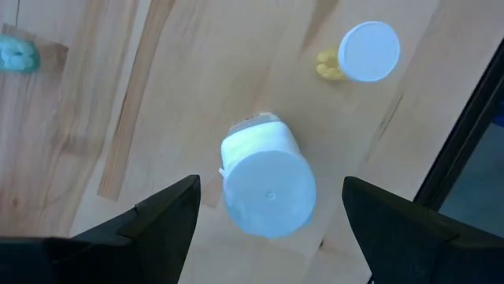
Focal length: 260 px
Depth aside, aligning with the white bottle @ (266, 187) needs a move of 0.5 cm left and 0.7 cm up.
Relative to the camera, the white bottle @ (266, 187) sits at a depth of 9.7 cm.
